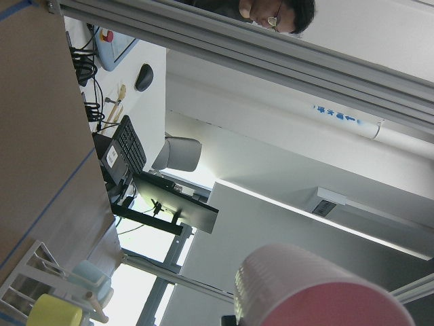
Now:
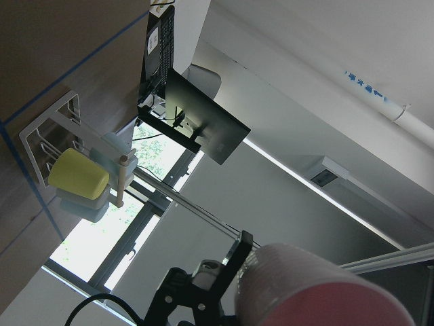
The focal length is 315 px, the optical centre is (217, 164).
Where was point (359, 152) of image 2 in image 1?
[348, 177]
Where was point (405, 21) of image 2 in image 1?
[354, 48]
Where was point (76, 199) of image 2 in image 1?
out of view
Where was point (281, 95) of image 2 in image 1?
[259, 142]
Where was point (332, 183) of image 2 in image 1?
[333, 210]
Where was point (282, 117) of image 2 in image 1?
[267, 161]
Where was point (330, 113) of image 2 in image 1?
[310, 147]
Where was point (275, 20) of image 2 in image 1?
[237, 76]
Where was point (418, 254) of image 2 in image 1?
[402, 295]
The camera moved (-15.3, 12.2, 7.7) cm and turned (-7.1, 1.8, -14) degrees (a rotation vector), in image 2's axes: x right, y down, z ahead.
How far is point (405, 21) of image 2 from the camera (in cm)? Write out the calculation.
In image 1: (354, 48)
Lens distortion: small
With the camera's turn undone = (354, 48) rotated by (7.1, -1.8, 14) degrees = (378, 41)
Parallax in x = 378 - 405 = -27 px
Pixels from centre = 378 - 217 = 161 px
Depth = (focal length · move right - pixels from centre · move ahead) / parallax = (315 · (-15.3) - 161 · 7.7) / (-27) = (-4819.5 - 1239.7) / (-27) = -6059.2 / (-27) = 224.4 cm
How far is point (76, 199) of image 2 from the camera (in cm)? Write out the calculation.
In image 1: out of view, so can't triangulate
Depth by eye ≈ 61.8 cm
